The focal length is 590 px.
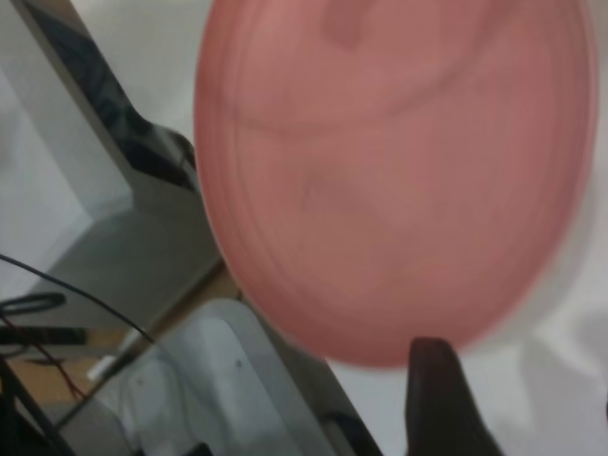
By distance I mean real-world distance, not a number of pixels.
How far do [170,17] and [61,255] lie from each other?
70.6 centimetres

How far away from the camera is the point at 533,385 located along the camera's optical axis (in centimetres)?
32.2

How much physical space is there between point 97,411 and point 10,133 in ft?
2.139

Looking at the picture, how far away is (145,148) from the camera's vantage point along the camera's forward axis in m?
1.331

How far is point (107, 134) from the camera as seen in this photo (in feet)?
3.889

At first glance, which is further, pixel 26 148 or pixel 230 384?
pixel 26 148

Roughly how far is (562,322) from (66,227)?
939 mm

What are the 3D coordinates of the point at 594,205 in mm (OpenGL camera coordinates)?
(159, 12, -327)

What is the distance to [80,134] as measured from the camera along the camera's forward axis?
1.140 metres

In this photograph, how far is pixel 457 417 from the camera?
0.092 m

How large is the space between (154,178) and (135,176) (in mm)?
68

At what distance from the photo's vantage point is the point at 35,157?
113.8cm

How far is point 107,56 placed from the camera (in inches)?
20.11

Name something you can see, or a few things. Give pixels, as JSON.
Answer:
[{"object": "plate", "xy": [399, 169]}]

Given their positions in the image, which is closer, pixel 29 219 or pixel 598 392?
pixel 598 392

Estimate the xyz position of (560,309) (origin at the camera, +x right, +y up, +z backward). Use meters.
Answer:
(0.139, -0.045, -0.324)

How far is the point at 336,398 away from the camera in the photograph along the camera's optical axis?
0.855m

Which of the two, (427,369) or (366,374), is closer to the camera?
(427,369)
